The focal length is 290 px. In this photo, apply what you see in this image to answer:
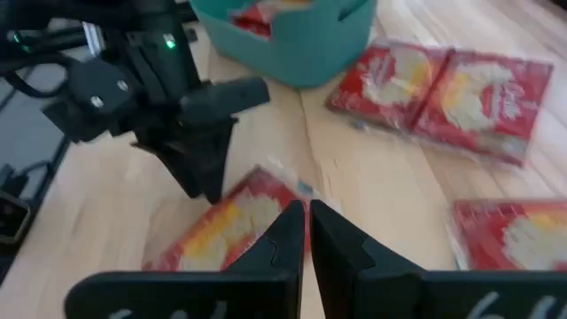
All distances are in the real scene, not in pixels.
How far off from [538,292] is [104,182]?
40.0 cm

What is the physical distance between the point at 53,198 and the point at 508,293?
1.433 ft

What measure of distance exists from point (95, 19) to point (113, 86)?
4.7 cm

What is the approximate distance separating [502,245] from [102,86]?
308mm

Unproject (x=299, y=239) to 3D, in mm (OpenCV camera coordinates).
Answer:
(5, 19, 72)

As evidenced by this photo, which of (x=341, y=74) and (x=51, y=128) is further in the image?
(x=51, y=128)

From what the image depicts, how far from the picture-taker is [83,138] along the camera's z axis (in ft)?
0.619

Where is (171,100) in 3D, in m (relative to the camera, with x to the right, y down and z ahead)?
(-0.083, -0.046, 0.215)

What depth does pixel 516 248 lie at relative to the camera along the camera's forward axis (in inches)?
8.53

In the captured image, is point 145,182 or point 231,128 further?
point 145,182

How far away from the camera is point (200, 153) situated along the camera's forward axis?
232mm

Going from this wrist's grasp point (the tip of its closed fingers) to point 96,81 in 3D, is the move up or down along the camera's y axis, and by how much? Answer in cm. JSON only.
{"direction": "up", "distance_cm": 6.8}

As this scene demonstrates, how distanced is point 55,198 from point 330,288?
1.297 ft

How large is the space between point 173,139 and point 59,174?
253 millimetres

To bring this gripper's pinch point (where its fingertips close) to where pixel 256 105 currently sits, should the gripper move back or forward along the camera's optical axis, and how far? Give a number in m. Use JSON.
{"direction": "forward", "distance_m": 0.088}

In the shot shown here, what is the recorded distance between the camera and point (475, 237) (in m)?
0.227

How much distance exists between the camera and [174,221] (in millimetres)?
297

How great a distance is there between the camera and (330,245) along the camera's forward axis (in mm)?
74

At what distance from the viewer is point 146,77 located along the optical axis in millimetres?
201

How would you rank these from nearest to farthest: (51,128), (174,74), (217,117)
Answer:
1. (217,117)
2. (174,74)
3. (51,128)

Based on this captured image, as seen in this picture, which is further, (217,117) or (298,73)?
(298,73)

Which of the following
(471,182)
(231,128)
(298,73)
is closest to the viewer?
(231,128)

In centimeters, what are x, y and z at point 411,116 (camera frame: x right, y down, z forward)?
(14.2, -5.0, 31.1)

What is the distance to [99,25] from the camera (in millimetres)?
193

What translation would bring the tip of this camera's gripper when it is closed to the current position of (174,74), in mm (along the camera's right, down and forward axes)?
(-90, -84, 104)

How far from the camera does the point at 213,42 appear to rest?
17.81 inches

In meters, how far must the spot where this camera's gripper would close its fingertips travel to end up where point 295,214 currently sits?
0.021
